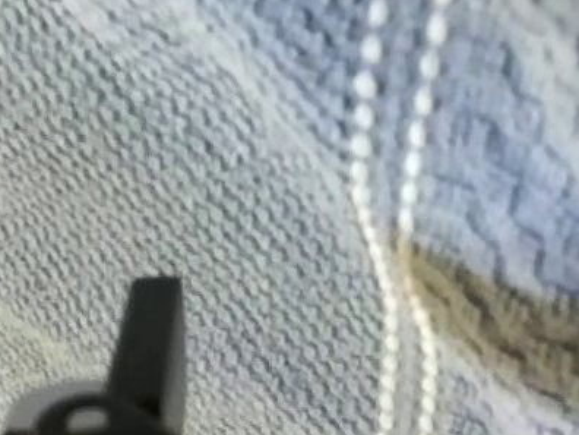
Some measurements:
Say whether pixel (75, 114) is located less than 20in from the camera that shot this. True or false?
true
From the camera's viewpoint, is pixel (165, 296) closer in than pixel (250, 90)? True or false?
true
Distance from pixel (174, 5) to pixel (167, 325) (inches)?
2.5in
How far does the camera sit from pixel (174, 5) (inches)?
7.1in
